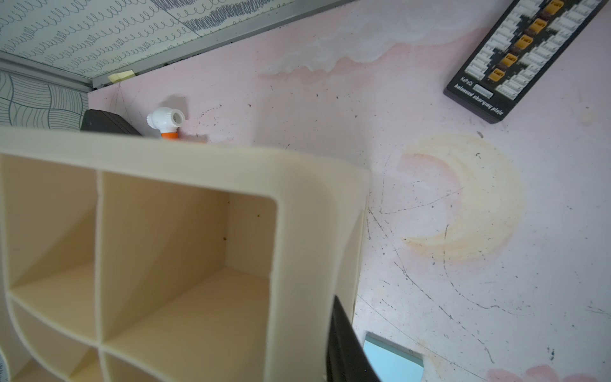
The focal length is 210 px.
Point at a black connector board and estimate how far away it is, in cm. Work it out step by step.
Location: (525, 56)
Opposite edges: (497, 22), (548, 68)
Size in the image = √((548 - 497)² + (68 - 22)²) = 69 px
Actual size ≈ 6.8 cm
Depth = focal length · actual size / size in the image = 210 · 6.8 / 69 = 20.7 cm
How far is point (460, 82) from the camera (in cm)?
24.3
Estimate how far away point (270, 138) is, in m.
0.35
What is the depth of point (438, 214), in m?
0.27
